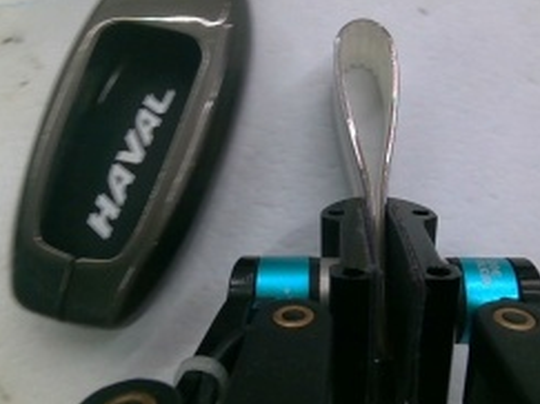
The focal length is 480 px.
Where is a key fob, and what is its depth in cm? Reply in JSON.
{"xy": [138, 112], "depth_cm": 11.1}
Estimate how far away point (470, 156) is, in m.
0.120
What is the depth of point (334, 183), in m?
0.116
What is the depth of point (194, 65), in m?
0.109
